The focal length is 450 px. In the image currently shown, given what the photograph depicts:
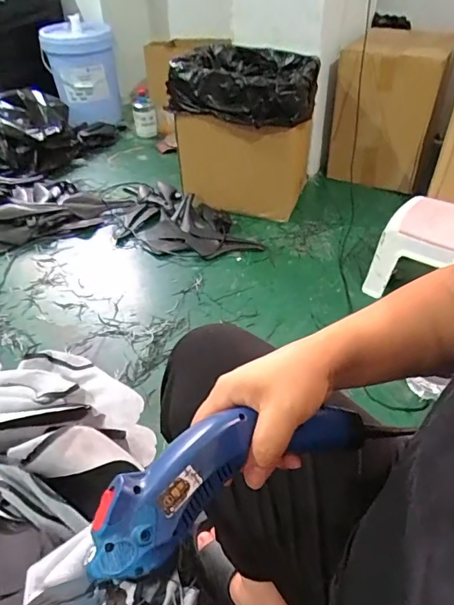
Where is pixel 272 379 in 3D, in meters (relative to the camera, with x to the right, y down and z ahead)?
(0.032, 0.054, 0.320)

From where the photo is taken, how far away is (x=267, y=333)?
110.6 centimetres

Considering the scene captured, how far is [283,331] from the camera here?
3.629ft

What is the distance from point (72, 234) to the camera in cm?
142.5

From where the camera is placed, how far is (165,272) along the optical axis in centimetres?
129.2

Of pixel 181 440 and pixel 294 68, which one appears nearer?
pixel 181 440

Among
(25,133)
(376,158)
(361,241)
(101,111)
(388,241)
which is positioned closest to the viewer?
(388,241)

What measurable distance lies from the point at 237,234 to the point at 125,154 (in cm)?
78.3

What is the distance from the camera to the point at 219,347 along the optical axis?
1.722 ft

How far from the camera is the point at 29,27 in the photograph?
5.923 feet

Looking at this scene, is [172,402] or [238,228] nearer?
[172,402]

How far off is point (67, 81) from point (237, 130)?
103.3 centimetres

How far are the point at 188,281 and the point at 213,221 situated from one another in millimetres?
274

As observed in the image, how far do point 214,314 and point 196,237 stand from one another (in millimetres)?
329

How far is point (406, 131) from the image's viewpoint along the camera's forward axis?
1491 mm

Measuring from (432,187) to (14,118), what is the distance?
1423 mm

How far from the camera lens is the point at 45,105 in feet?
5.63

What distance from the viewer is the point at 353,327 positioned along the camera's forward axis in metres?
0.35

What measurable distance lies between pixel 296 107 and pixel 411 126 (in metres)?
0.46

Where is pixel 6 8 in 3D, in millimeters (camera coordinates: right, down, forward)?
(-947, -1263, 2041)

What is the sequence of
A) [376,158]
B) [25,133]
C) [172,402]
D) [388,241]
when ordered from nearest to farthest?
1. [172,402]
2. [388,241]
3. [376,158]
4. [25,133]

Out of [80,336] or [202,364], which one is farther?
[80,336]

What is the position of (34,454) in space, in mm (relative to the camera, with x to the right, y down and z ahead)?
(-301, 240, 712)
